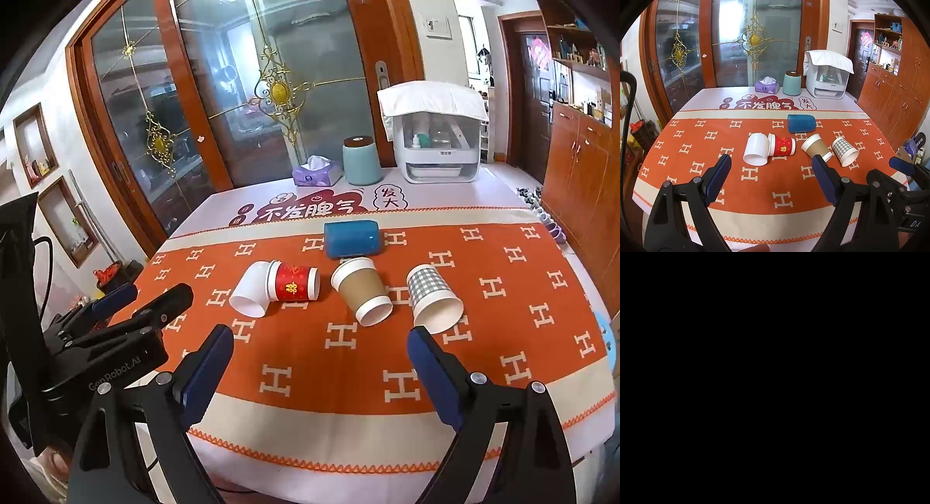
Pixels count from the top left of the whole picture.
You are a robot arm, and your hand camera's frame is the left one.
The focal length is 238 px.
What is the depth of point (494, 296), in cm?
31.8
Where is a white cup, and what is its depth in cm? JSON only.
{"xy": [250, 290], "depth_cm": 37.2}
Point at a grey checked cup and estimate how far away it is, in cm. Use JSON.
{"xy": [434, 299], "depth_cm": 27.3}
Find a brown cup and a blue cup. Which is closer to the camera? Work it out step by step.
Brown cup: at (362, 291), depth ≈ 32.3 cm
Blue cup: at (351, 238), depth ≈ 43.5 cm
Depths: 32.3 < 43.5
Answer: brown cup
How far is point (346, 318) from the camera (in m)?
0.363
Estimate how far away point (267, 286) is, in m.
0.372
